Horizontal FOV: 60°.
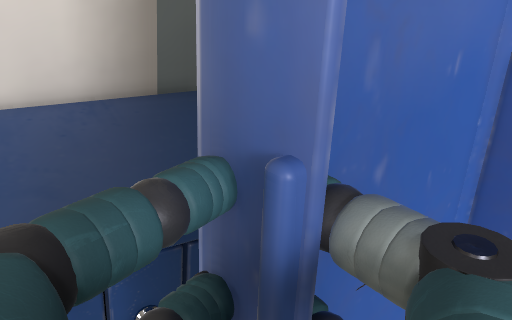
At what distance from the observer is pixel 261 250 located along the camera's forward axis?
0.317 ft

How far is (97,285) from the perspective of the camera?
0.262ft

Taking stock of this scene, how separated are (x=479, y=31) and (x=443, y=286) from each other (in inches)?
7.51

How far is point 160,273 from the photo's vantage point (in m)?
0.346

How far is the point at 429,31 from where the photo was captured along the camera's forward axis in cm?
19.0

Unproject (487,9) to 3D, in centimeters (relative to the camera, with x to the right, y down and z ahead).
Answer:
(11.3, -7.4, 21.6)

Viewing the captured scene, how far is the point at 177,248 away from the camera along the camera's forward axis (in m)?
0.344

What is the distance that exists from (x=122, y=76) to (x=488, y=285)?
0.524 m

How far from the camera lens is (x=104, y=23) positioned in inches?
19.60

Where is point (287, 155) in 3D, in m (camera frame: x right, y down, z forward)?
(0.007, -0.001, 0.091)

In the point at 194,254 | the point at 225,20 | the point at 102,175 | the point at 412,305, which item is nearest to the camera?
the point at 412,305

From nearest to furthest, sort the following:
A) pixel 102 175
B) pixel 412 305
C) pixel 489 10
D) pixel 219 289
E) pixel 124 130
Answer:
pixel 412 305 < pixel 219 289 < pixel 489 10 < pixel 102 175 < pixel 124 130

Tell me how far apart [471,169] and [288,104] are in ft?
0.707

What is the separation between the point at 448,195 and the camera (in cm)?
25.9

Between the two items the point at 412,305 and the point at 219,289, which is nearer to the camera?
the point at 412,305

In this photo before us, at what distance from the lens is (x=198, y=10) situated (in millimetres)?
113

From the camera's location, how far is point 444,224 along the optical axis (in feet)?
0.272

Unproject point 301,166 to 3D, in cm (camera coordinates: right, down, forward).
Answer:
(0.9, 0.1, 8.8)

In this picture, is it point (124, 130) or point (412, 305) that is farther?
point (124, 130)

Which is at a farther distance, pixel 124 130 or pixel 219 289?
pixel 124 130

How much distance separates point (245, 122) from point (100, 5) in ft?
1.476

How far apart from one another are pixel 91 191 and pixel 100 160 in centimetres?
5.1

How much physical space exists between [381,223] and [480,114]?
0.199 meters
